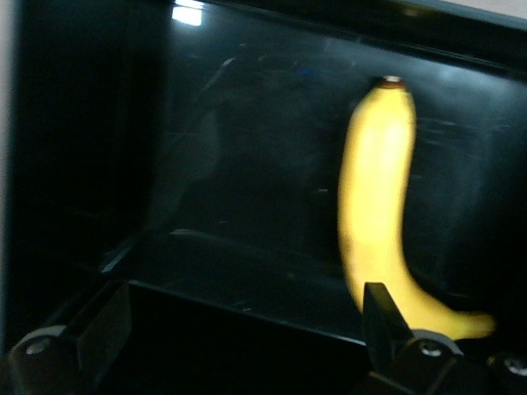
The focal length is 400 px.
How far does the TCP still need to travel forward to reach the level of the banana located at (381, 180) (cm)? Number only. 6.8
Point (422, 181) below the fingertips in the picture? no
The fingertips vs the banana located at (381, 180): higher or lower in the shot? lower
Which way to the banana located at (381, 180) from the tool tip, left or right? right
